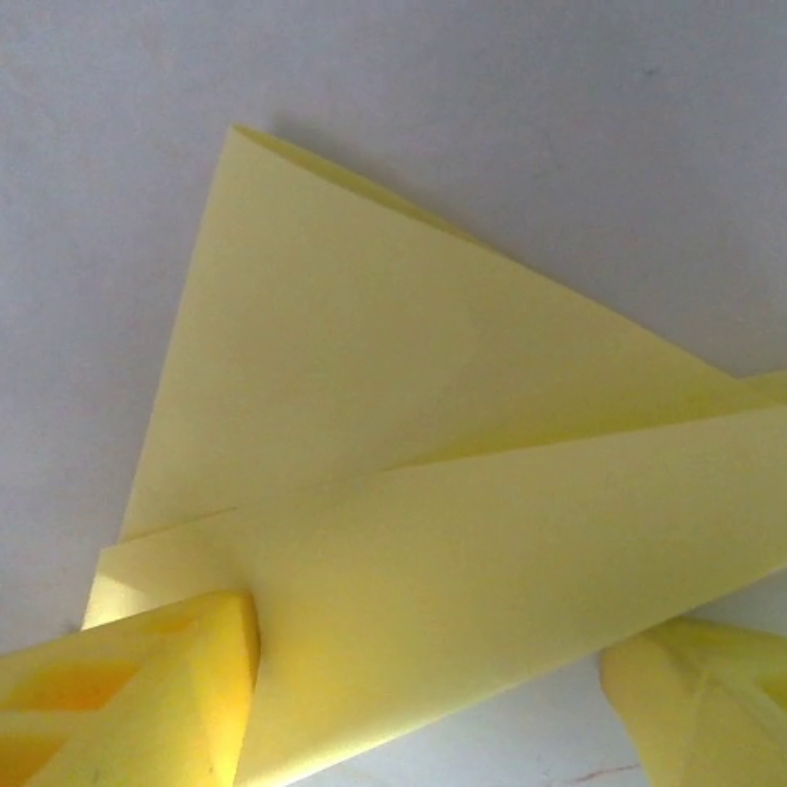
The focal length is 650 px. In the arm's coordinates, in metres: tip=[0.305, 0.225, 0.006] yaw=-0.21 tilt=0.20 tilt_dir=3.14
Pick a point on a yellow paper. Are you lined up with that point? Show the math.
Yellow paper: at (422, 589)
Spot straight below the gripper: (448, 623)
Offset right in the image ≈ -0.001 m
Offset up in the image ≈ 0.016 m
Image right, in the arm's axes = (cos(yaw), sin(yaw)) = (cos(-0.21), sin(-0.21)) = (0.978, -0.208)
Image up, in the arm's axes = (-sin(yaw), cos(yaw)) = (0.208, 0.978)
Move = offset right · image right + offset up · image up = -0.001 · (0.978, -0.208) + 0.016 · (0.208, 0.978) = (0.002, 0.016) m
Target = tip + move = (0.305, 0.225) + (0.002, 0.016) = (0.307, 0.241) m
Distance to move = √(0.002² + 0.016²) = 0.016 m
Lined up (within 0.02 m)? 0.016 < 0.02, so yes
